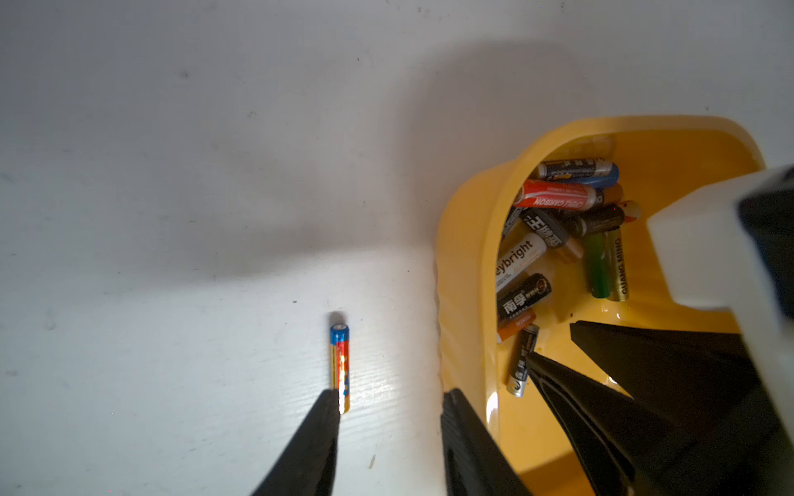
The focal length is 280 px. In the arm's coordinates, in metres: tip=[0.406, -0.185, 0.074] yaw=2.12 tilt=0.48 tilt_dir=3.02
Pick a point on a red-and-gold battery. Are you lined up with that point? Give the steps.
Red-and-gold battery: at (340, 331)
Spot straight below the gripper: (360, 332)
Error right in the picture: about -0.011 m
Error up in the picture: about 0.005 m
Picture right, in the arm's axes = (cos(yaw), sin(yaw)) = (cos(2.12), sin(2.12)) = (-0.522, 0.853)
Picture up, in the arm's axes = (-sin(yaw), cos(yaw)) = (-0.853, -0.522)
Move = error right * picture right + error up * picture up = -0.011 * (-0.522, 0.853) + 0.005 * (-0.853, -0.522) = (0.001, -0.012) m
New position = tip + move = (0.406, -0.185) + (0.001, -0.012) = (0.407, -0.197) m
Length of the move = sqrt(0.001^2 + (-0.012)^2) = 0.012 m
Lined up (within 0.02 m)? 0.012 < 0.02, so yes
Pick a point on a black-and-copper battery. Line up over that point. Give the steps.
Black-and-copper battery: at (527, 338)
Spot straight below the gripper: (360, 332)
Error right in the picture: about 0.103 m
Error up in the picture: about -0.013 m
Picture right, in the arm's axes = (cos(yaw), sin(yaw)) = (cos(2.12), sin(2.12)) = (-0.522, 0.853)
Picture up, in the arm's axes = (-sin(yaw), cos(yaw)) = (-0.853, -0.522)
Move = error right * picture right + error up * picture up = 0.103 * (-0.522, 0.853) + (-0.013) * (-0.853, -0.522) = (-0.043, 0.095) m
New position = tip + move = (0.406, -0.185) + (-0.043, 0.095) = (0.363, -0.090) m
Length of the move = sqrt((-0.043)^2 + 0.095^2) = 0.104 m
Lined up before the move (within 0.02 m)? 0.104 >= 0.02, so no
